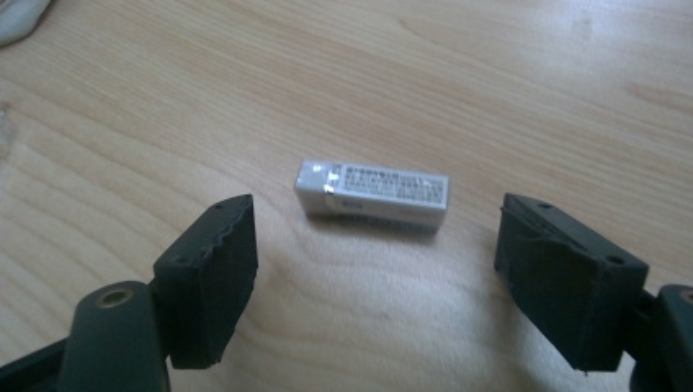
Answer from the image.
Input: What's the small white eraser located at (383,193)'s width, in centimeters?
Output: around 1.5 cm
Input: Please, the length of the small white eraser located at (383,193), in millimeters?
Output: around 42 mm
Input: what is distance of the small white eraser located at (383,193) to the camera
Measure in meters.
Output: around 0.098 m
